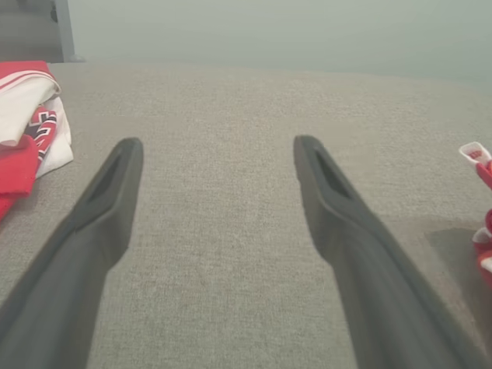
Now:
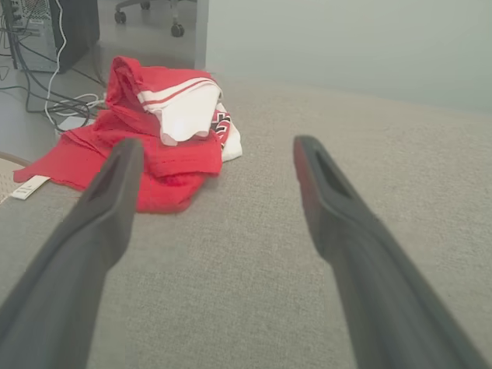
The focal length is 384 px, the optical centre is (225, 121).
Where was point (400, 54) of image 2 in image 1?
[273, 20]
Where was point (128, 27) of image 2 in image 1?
[1, 16]
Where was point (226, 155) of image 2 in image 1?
[50, 163]
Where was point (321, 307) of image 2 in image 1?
[147, 339]
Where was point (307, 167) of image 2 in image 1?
on the gripper
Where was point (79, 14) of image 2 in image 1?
out of view
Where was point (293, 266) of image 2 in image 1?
[117, 292]
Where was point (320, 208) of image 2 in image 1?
on the gripper
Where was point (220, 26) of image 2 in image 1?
[82, 7]
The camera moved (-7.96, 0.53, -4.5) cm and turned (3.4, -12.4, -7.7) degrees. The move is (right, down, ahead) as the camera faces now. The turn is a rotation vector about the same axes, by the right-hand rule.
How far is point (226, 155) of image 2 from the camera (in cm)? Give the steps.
Same point in image 1: (50, 163)
Lens distortion: small
Corrected for the turn = (50, 163) rotated by (-3.4, 12.4, 7.7) degrees = (137, 165)
Shift in x = 137 - 226 = -89 px
Pixels from centre = 137 - 225 = -88 px
Depth = (focal length · move right - pixels from centre · move ahead) / shift = (384 · (-7.96) - (-88) · (-4.5)) / (-89) = (-3056.64 - 396) / (-89) = -3452.64 / (-89) = 38.8 cm
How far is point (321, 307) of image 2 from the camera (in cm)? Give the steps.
Same point in image 1: (147, 339)
Lens distortion: small
Corrected for the turn = (147, 339) rotated by (-3.4, 12.4, 7.7) degrees = (200, 356)
Shift in x = 200 - 321 = -121 px
Pixels from centre = 200 - 225 = -25 px
Depth = (focal length · move right - pixels from centre · move ahead) / shift = (384 · (-7.96) - (-25) · (-4.5)) / (-121) = (-3056.64 - 112.5) / (-121) = -3169.14 / (-121) = 26.2 cm
